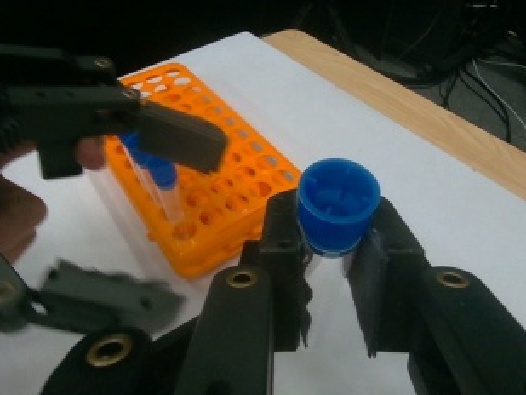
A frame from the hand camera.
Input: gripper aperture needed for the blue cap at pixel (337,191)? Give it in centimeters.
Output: 1.7 cm.
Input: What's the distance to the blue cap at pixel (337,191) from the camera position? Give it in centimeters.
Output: 8.8 cm.
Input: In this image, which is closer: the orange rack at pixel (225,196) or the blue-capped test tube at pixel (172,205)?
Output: The blue-capped test tube.
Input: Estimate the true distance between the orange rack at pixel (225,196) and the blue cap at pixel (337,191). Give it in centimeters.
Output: 21.3 cm.
